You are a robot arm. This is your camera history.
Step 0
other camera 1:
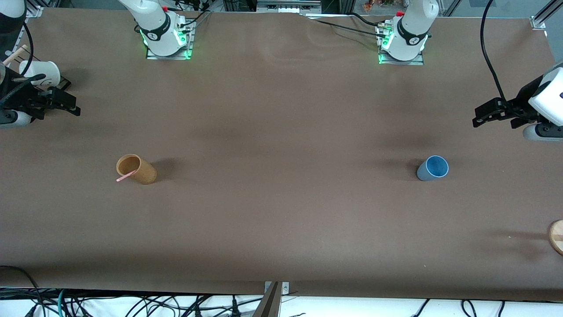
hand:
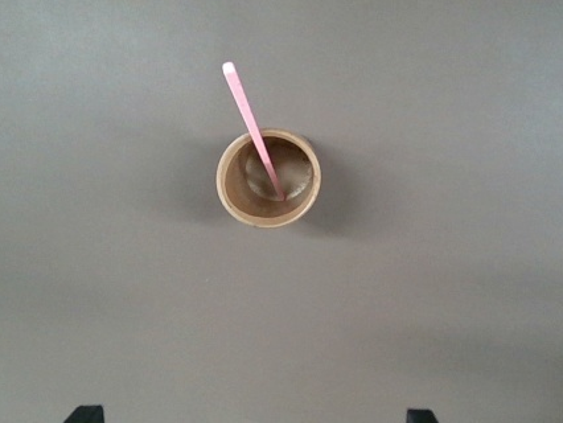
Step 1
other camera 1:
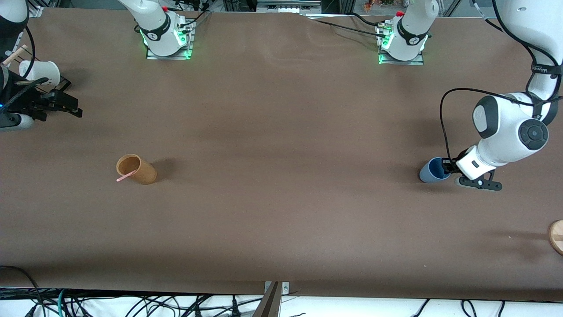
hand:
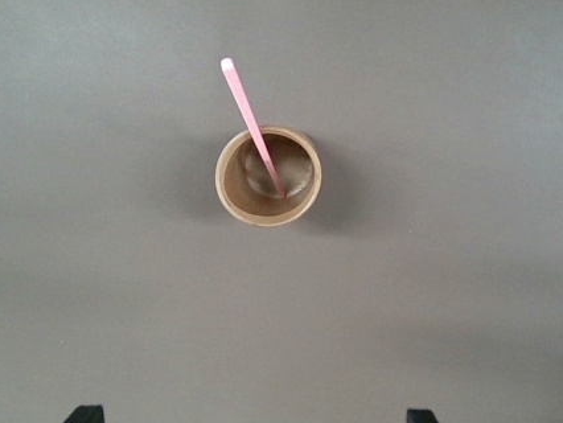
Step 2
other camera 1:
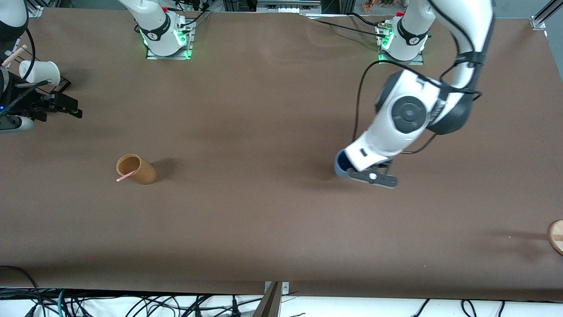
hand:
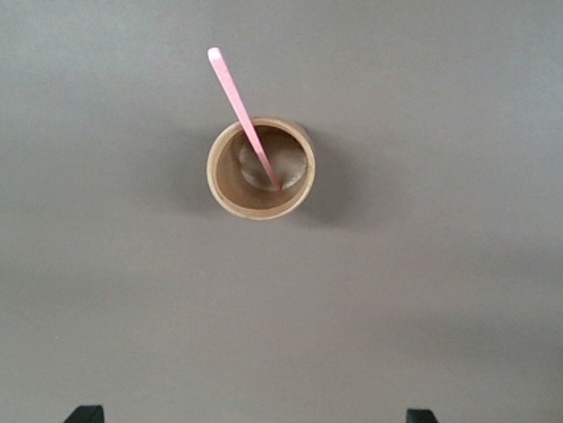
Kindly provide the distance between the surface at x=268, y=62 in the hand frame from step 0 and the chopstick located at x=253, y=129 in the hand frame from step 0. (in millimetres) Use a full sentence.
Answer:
Measured in 3D, the distance from the surface at x=268, y=62 in the hand frame from step 0 to the chopstick located at x=253, y=129 in the hand frame from step 0 is 157 mm.
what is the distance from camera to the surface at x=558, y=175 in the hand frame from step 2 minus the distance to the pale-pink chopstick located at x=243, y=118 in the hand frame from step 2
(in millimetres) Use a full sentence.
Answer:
Along the optical axis, the surface at x=558, y=175 in the hand frame from step 2 is offset behind the pale-pink chopstick located at x=243, y=118 in the hand frame from step 2 by 122 mm.
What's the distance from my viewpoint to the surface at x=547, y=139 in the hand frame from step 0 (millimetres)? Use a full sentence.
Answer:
From where the picture was taken, the surface at x=547, y=139 in the hand frame from step 0 is about 507 mm away.
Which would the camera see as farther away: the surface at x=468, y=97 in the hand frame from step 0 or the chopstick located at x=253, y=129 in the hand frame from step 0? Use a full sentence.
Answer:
Ranking the surface at x=468, y=97 in the hand frame from step 0 and the chopstick located at x=253, y=129 in the hand frame from step 0 by depth, the farther comes out as the surface at x=468, y=97 in the hand frame from step 0.
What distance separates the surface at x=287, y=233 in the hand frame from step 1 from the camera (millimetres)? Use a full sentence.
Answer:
Measured from the camera, the surface at x=287, y=233 in the hand frame from step 1 is 538 mm away.
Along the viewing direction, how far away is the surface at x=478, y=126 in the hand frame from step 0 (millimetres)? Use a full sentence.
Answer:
The camera is separated from the surface at x=478, y=126 in the hand frame from step 0 by 511 mm.
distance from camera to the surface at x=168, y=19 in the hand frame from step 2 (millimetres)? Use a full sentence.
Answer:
The depth of the surface at x=168, y=19 in the hand frame from step 2 is 502 mm.
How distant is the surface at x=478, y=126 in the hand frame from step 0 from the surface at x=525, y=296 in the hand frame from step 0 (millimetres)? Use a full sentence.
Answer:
Between the surface at x=525, y=296 in the hand frame from step 0 and the surface at x=478, y=126 in the hand frame from step 0, the distance is 189 mm.
